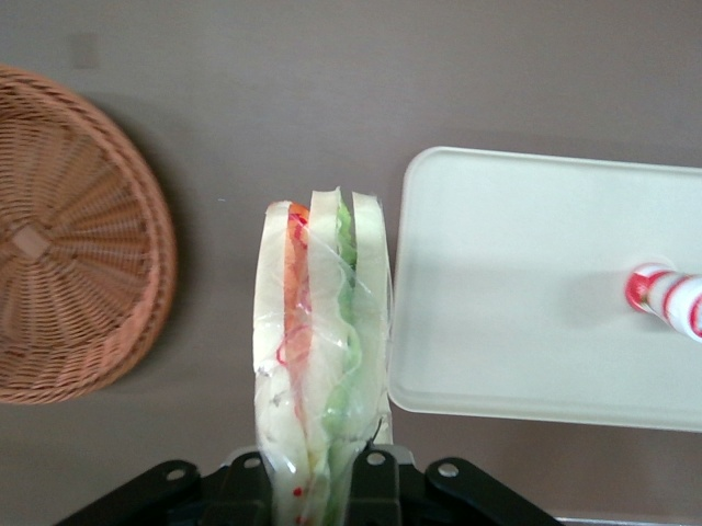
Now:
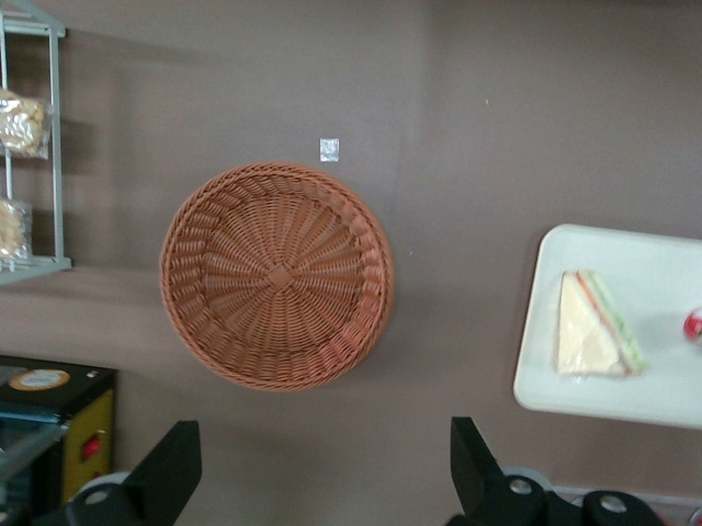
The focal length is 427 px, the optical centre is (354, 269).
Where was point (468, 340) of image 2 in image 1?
hidden
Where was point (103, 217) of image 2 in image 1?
out of view
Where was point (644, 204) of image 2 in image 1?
[560, 110]
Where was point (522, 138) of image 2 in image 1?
[369, 15]
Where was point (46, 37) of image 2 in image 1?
out of view
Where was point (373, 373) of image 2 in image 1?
[192, 370]
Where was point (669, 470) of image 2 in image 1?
[609, 483]
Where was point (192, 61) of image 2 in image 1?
out of view
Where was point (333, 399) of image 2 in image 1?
[144, 406]
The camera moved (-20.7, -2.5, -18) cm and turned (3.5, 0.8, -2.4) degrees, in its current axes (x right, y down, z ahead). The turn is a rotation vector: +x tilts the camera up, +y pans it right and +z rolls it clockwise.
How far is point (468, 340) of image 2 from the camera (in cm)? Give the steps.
Match in image 1: hidden, so can't triangulate
Depth by eye: about 60.5 cm
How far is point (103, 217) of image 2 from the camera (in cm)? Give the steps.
Match in image 1: out of view, so can't triangulate
Depth by eye: about 58.0 cm
